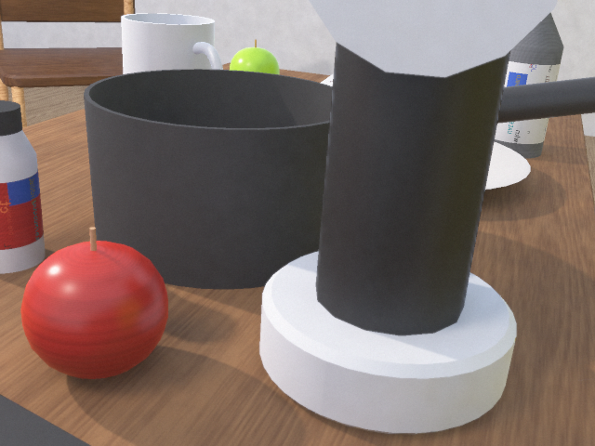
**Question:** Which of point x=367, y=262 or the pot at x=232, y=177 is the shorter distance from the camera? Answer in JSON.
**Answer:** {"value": "point x=367, y=262"}

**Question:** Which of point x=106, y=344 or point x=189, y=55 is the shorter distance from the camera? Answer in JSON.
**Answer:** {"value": "point x=106, y=344"}

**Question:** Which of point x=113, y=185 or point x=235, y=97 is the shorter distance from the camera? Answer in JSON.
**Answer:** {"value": "point x=113, y=185"}

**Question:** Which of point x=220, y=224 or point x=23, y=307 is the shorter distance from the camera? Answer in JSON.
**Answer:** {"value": "point x=23, y=307"}

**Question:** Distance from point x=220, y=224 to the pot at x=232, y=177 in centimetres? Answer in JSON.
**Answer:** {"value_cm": 2.8}

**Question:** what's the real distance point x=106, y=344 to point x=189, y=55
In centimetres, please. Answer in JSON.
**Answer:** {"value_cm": 39.9}

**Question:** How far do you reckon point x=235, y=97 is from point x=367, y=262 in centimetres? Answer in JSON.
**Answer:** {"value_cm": 26.6}

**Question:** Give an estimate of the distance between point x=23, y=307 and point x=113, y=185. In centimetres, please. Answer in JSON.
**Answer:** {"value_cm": 11.3}

